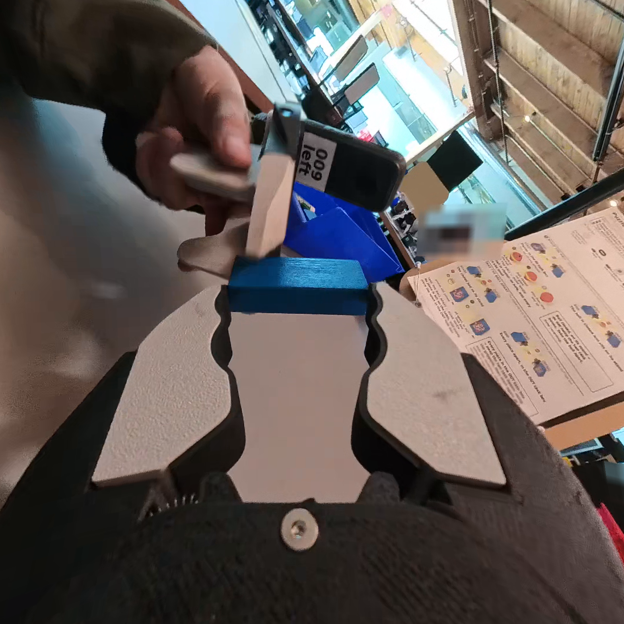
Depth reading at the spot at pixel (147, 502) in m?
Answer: roughly 0.06 m
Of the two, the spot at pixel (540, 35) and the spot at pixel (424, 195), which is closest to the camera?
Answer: the spot at pixel (424, 195)
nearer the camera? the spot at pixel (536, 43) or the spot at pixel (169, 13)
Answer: the spot at pixel (169, 13)
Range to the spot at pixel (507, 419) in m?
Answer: roughly 0.07 m
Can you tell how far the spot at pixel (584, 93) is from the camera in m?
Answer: roughly 4.55 m
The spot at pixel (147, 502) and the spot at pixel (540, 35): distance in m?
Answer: roughly 6.41 m
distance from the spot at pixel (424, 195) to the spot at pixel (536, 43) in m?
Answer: roughly 4.25 m
